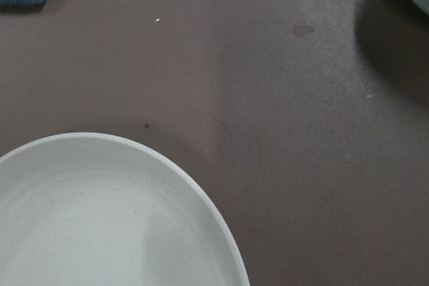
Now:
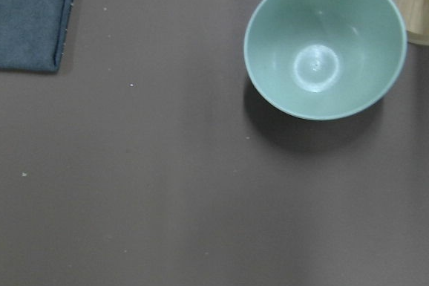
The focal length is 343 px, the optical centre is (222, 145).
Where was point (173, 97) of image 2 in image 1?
[226, 34]
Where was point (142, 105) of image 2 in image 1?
[173, 48]
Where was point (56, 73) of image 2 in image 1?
[40, 9]
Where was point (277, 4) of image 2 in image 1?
out of view
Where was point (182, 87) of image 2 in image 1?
[243, 18]
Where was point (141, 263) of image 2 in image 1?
out of view
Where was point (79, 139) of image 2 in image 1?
[66, 105]
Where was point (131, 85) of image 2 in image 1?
[157, 19]
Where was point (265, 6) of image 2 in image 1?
out of view
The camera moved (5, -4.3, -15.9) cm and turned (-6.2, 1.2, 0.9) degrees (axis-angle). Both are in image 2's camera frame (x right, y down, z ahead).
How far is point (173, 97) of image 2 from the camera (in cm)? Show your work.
In image 1: (226, 34)
Lens distortion: small
Without the rotation = (226, 34) rotated by (6.2, -1.2, -0.9) degrees = (217, -9)
Parallax in y = -9 - 97 = -106 px
Pixels from centre = -9 - 145 = -154 px
Depth = (focal length × move down - pixels from centre × move ahead) / parallax = (343 × (-4.3) - (-154) × (-15.9)) / (-106) = (-1474.9 - 2448.6) / (-106) = -3923.5 / (-106) = 37.0 cm
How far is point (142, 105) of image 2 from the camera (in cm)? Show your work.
In image 1: (173, 48)
Lens distortion: small
Without the rotation = (173, 48) rotated by (6.2, -1.2, -0.9) degrees = (162, 7)
Parallax in y = 7 - 105 = -98 px
Pixels from centre = 7 - 145 = -138 px
Depth = (focal length × move down - pixels from centre × move ahead) / parallax = (343 × (-4.3) - (-138) × (-15.9)) / (-98) = (-1474.9 - 2194.2) / (-98) = -3669.1 / (-98) = 37.4 cm
